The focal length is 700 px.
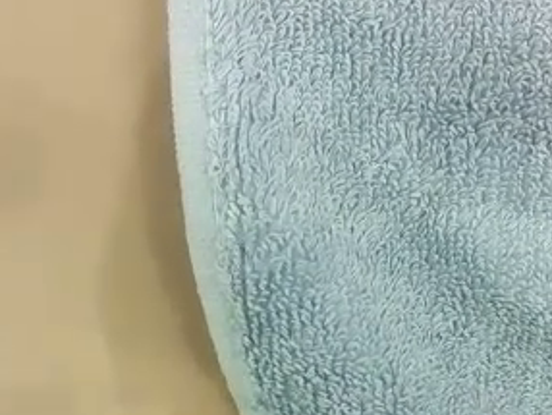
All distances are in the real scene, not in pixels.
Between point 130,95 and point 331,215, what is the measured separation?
0.139ft

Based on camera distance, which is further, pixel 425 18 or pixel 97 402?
pixel 97 402

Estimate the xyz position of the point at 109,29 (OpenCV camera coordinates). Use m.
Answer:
(-0.030, -0.032, 0.122)

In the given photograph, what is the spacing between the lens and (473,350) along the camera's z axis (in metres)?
0.13

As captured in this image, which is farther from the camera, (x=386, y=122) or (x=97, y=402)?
(x=97, y=402)

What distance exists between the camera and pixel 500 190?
0.403 feet

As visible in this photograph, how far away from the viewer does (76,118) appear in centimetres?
12.7

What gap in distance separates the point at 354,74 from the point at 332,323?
0.154ft

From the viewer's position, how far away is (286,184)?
0.13m

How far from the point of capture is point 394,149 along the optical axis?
123 mm

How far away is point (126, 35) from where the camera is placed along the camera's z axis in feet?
0.40

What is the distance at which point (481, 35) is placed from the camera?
0.12 meters

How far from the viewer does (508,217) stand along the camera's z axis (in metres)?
0.12

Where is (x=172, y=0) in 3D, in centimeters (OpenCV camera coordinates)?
(-1.8, -3.6, 11.9)

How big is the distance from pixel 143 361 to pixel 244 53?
0.06m

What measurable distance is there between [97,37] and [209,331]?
0.196 feet

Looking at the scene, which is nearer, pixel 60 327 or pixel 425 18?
pixel 425 18

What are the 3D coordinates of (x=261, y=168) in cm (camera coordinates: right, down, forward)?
(-0.3, -0.7, 12.6)

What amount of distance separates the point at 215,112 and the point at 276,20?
0.064 ft

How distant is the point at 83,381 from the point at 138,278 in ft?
0.09

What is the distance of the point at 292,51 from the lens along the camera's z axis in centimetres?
12.0
